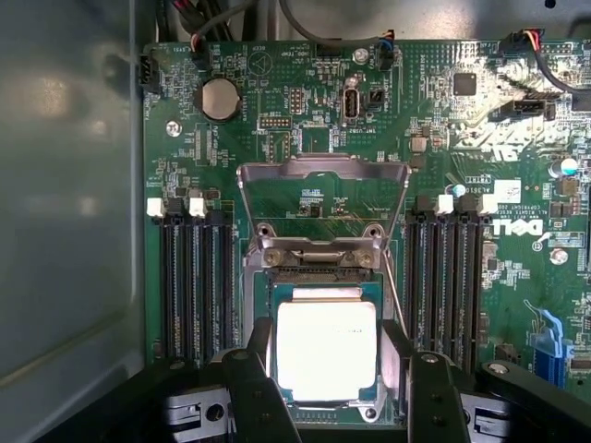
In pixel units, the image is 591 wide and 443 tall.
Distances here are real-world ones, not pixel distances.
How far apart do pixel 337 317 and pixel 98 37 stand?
15.0 centimetres

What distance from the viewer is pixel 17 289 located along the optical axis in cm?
10.9

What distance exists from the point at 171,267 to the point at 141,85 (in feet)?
0.296

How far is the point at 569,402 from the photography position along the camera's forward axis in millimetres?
83

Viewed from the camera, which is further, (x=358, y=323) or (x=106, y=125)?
(x=106, y=125)

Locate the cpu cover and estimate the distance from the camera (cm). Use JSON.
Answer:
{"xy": [319, 248], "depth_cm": 17.9}

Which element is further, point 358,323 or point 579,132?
point 579,132

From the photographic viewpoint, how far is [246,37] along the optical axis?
19.6cm

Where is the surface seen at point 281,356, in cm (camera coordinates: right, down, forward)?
(-0.5, 5.0, 13.7)

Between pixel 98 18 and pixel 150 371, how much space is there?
141 mm

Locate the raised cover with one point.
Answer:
[323,168]

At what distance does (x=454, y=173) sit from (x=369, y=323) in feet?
0.301

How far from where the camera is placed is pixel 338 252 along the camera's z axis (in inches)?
7.02

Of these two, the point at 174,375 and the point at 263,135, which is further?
the point at 263,135

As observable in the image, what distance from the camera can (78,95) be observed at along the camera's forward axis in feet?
0.454

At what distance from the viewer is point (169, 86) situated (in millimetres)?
184

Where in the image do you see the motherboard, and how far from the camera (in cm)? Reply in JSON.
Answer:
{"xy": [305, 102], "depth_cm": 18.1}

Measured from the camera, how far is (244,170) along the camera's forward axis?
0.414 ft

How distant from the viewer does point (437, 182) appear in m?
0.181

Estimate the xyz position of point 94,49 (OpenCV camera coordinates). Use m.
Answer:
(-0.082, -0.072, 0.147)
